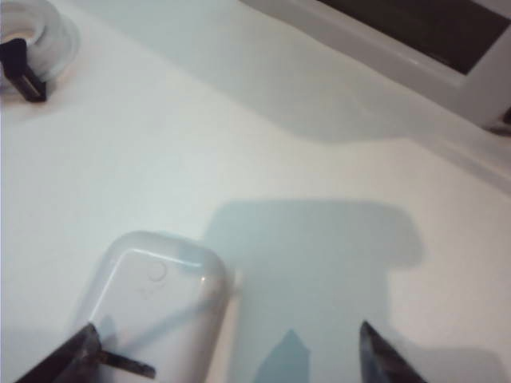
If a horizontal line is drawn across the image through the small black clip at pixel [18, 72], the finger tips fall below it.
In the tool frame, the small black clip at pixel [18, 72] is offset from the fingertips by 8.8 cm left, 5.1 cm up and 8.4 cm forward.
